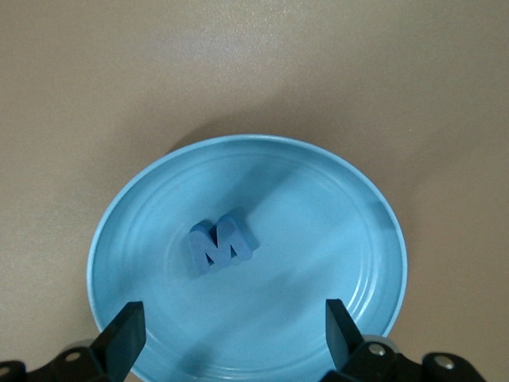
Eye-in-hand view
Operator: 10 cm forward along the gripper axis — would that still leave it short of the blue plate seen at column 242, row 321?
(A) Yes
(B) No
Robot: (B)
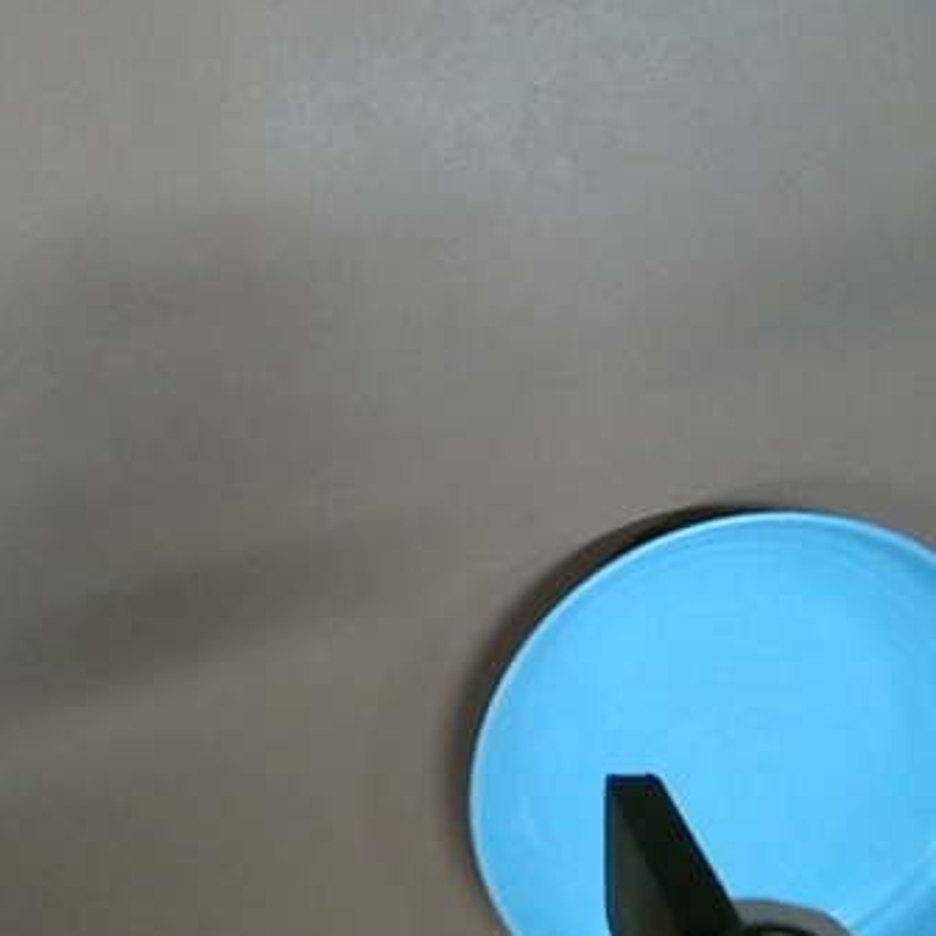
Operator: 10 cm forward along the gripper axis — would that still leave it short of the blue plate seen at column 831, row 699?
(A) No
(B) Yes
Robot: (B)
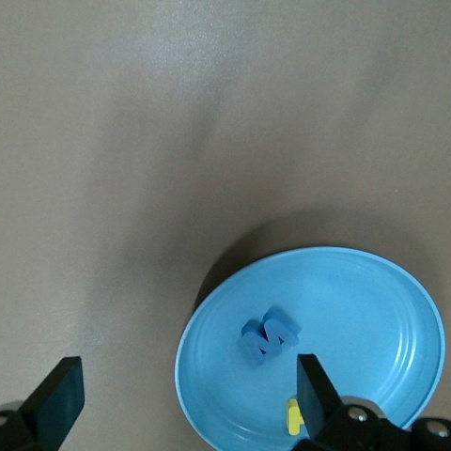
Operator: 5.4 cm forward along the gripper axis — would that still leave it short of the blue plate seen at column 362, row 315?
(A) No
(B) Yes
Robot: (B)
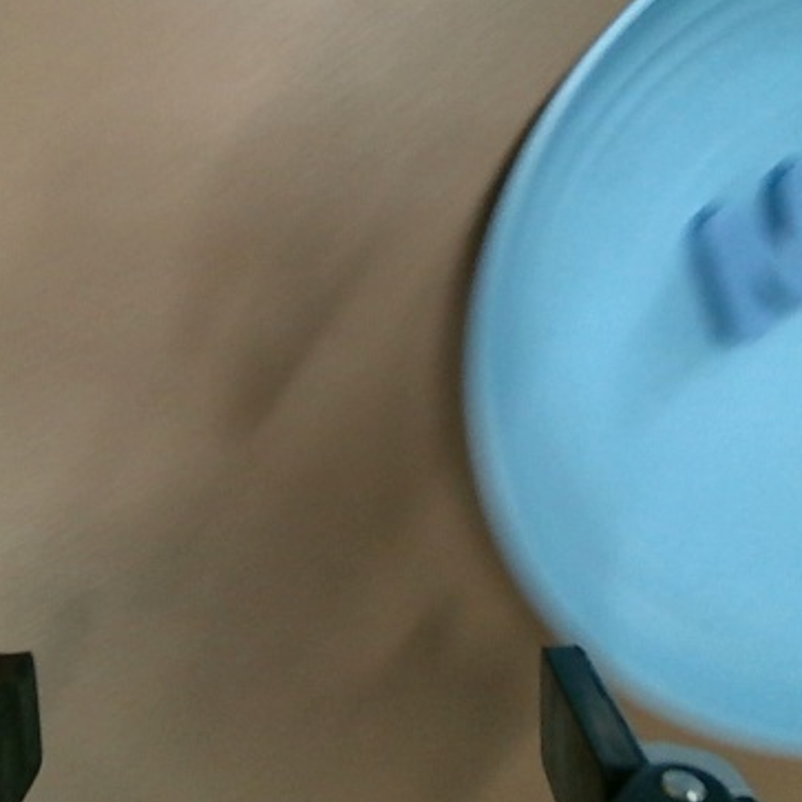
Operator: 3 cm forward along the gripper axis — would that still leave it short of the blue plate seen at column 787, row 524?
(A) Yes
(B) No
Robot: (A)
